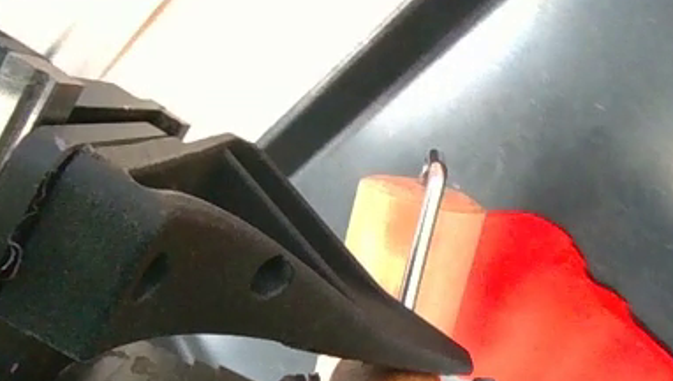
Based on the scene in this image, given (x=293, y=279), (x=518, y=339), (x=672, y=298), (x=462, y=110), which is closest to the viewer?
(x=293, y=279)

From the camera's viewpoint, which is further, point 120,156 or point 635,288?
point 635,288

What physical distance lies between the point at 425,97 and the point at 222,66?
0.372ft

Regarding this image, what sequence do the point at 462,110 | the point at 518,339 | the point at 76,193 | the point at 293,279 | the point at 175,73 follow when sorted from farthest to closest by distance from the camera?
the point at 175,73
the point at 462,110
the point at 518,339
the point at 293,279
the point at 76,193

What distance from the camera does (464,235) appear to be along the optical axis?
22.2 centimetres

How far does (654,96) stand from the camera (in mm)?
276

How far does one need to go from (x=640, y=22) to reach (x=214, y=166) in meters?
0.195

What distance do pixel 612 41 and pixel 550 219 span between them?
0.071 m

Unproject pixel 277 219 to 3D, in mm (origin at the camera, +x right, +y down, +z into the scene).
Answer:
(-12, 6, 160)

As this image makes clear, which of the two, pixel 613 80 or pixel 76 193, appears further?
pixel 613 80

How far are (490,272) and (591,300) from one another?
0.043 m

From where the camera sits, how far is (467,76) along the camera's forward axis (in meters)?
0.318

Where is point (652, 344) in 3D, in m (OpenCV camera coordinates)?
(0.119, 0.057, 0.271)

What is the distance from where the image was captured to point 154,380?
0.170 m

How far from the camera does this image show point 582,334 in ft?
0.929

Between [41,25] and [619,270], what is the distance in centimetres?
34.9

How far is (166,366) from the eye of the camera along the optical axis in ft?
0.583

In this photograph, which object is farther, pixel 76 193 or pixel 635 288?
pixel 635 288

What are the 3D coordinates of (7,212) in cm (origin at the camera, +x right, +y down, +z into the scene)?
(-3.7, 0.3, 9.0)

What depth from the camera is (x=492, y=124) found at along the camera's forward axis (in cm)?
31.1

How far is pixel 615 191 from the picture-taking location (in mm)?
282

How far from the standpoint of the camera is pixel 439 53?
32.5 centimetres
